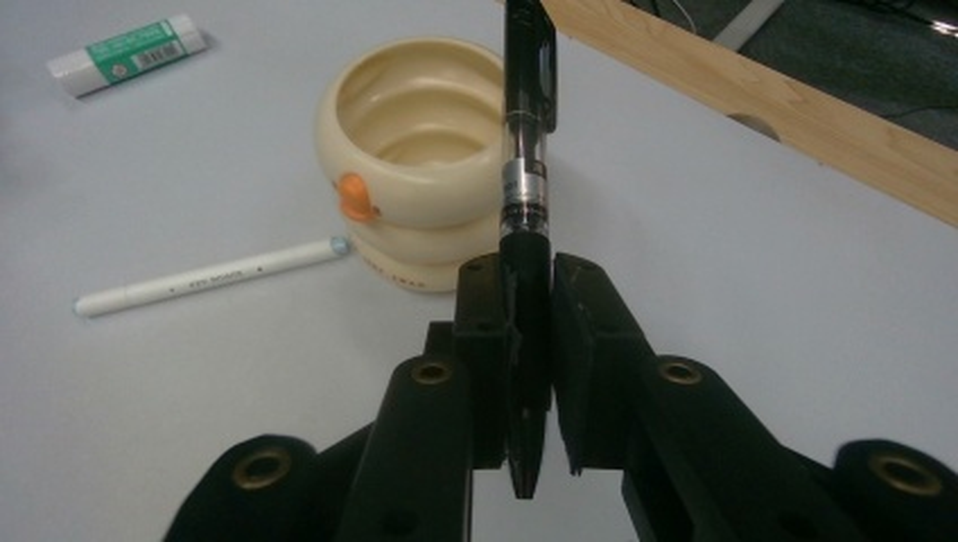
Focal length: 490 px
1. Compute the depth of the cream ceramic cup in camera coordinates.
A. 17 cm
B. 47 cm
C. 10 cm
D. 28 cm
D.
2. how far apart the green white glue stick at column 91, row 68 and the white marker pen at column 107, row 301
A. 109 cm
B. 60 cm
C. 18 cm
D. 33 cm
C.
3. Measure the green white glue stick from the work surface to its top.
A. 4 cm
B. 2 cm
B.
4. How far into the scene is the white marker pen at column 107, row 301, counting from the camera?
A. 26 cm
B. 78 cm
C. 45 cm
A.
